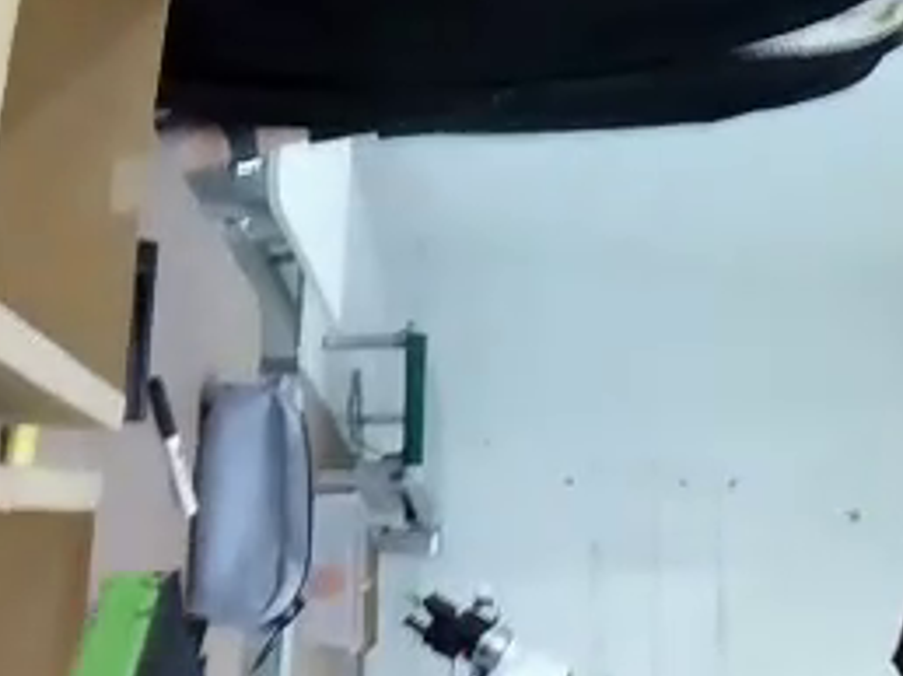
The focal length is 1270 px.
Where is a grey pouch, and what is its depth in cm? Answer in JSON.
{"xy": [253, 464], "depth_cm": 107.3}
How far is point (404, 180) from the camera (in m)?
4.39
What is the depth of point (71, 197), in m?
0.60
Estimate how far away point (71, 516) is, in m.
0.52
